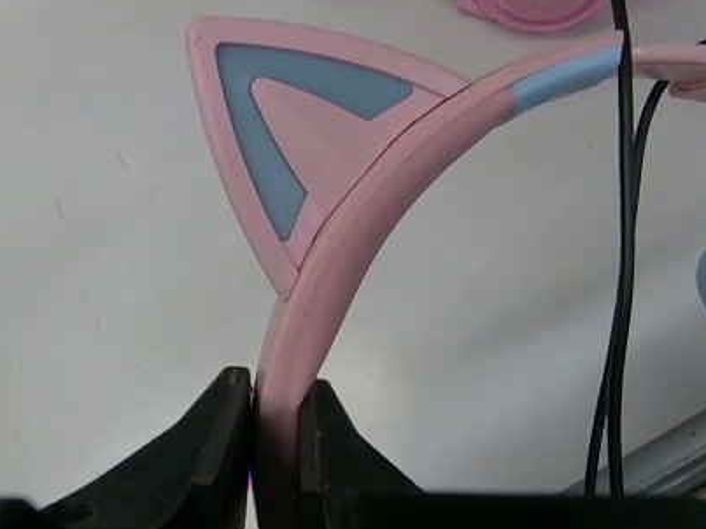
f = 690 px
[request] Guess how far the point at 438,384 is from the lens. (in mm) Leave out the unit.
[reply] 489
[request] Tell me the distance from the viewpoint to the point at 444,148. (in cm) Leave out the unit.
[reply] 13.3
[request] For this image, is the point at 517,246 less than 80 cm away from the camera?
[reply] yes
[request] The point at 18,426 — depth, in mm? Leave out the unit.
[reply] 506
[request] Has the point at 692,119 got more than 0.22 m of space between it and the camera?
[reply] yes
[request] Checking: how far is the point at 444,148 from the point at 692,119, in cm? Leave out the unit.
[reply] 45.0
